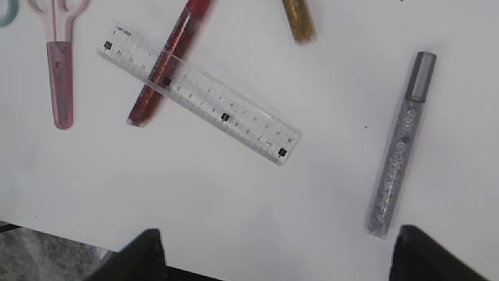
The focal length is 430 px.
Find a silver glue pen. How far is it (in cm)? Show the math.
Position in the image: (400, 145)
Opposite edges: (375, 235), (427, 53)
Span in pixels = sqrt((427 - 375)**2 + (235 - 53)**2) = 189 px
Real span ~ 12.7 cm
Distance from the camera = focal length * real span / span in pixels = 430 * 12.7 / 189 = 28.9 cm
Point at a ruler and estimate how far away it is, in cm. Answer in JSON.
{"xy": [198, 92], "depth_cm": 31.5}
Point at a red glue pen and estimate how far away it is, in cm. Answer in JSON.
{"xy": [172, 44], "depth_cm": 31.2}
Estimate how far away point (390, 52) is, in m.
0.294
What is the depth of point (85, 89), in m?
0.343
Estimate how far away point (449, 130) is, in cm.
29.1
